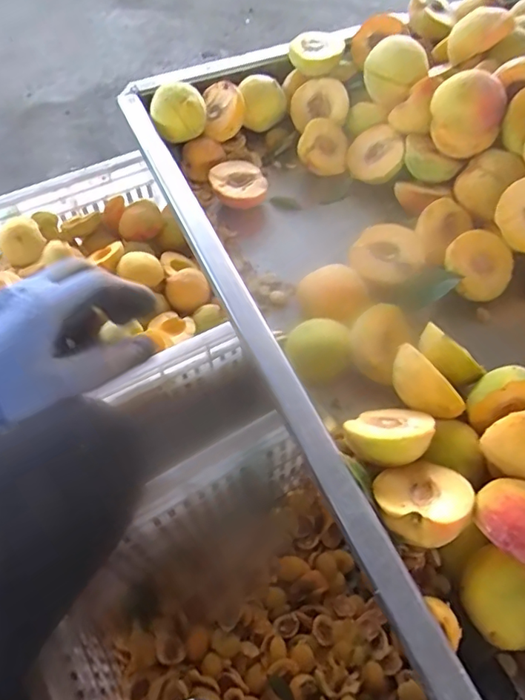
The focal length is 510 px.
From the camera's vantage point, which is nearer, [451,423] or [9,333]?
[9,333]

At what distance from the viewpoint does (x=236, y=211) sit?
0.533 m

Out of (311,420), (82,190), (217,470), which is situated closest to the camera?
(311,420)

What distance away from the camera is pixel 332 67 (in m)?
0.556

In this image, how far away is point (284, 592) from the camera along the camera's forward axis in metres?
0.673

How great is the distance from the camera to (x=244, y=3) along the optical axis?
161.2 centimetres

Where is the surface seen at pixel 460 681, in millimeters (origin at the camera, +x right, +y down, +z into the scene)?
(103, 173, 267)

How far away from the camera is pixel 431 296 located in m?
0.436

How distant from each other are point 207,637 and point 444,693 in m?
0.431

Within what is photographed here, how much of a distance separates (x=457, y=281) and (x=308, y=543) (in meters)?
0.454

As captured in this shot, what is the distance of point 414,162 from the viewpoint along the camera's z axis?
502 mm

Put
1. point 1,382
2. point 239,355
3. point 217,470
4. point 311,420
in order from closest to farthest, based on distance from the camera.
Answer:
point 1,382 → point 311,420 → point 217,470 → point 239,355

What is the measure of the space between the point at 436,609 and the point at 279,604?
1.394ft

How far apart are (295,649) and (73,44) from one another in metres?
1.620

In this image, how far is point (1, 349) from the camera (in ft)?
0.941

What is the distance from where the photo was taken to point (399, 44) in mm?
499

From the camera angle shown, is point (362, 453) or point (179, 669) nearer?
point (362, 453)

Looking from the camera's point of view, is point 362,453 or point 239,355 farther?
point 239,355

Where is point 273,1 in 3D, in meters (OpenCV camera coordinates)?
(0.035, -1.122, 1.648)

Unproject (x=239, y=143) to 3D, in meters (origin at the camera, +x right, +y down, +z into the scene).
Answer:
(-0.025, -0.228, 0.566)

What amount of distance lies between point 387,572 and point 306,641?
1.353 ft

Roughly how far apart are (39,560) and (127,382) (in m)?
0.219

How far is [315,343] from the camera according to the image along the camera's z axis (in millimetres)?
413
